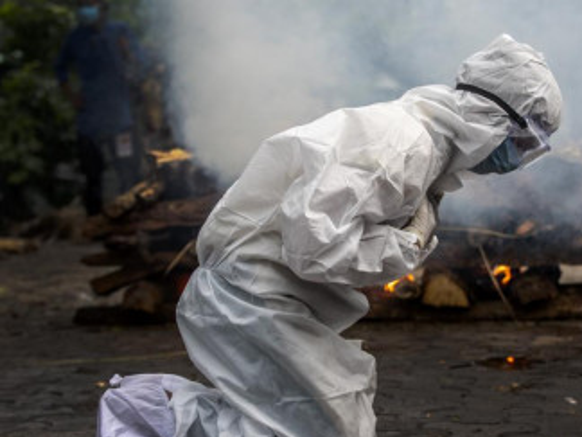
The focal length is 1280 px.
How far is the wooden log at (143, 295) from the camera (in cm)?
875.4
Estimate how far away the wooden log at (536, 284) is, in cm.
846.9
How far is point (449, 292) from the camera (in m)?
8.461
